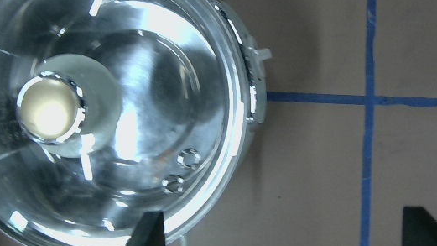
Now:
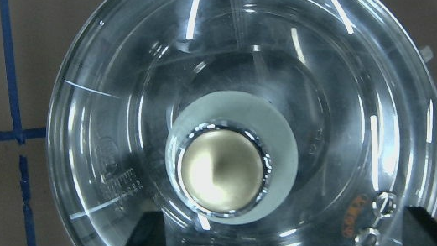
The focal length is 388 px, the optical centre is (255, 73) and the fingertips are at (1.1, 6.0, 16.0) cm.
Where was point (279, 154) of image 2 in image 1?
[106, 107]
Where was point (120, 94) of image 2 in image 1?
[20, 54]
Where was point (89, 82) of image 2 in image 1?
out of view
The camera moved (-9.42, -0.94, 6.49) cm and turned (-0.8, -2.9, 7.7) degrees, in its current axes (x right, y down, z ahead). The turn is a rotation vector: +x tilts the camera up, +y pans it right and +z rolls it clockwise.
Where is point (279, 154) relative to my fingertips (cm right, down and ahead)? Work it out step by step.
Match in image 1: (106, 107)
Lens distortion: small
Without the rotation = (106, 107) rotated by (0.8, 2.9, -7.7) degrees = (134, 119)
Disparity in x = 134 - 279 = -145 px
Pixels from centre = 134 - 255 = -121 px
Depth = (focal length × move right - pixels from centre × move ahead) / disparity = (388 × (-9.42) - (-121) × 6.49) / (-145) = (-3654.96 - (-785.29)) / (-145) = -2869.67 / (-145) = 19.8 cm
Right of the camera = (x - centre x) × depth / focal length = (279 - 255) × 19.8 / 388 = 1.2 cm
Down from the camera = (y - centre y) × depth / focal length = (154 - 73) × 19.8 / 388 = 4.1 cm
From the fingertips = (right, down, depth) - fingertips = (1.2, 4.1, 19.8) - (1.1, 6.0, 16.0) = (0.1, -1.9, 3.8) cm
Between the fingers? no
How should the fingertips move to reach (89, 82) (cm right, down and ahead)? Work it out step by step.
Match in image 1: out of view, so can't triangulate
Depth by eye ≈ 25.2 cm
Right of the camera = (x - centre x) × depth / focal length = (89 - 255) × 25.2 / 388 = -10.8 cm
Down from the camera = (y - centre y) × depth / focal length = (82 - 73) × 25.2 / 388 = 0.6 cm
From the fingertips = (right, down, depth) - fingertips = (-10.8, 0.6, 25.2) - (1.1, 6.0, 16.0) = (-11.9, -5.4, 9.2) cm
Between the fingers? no
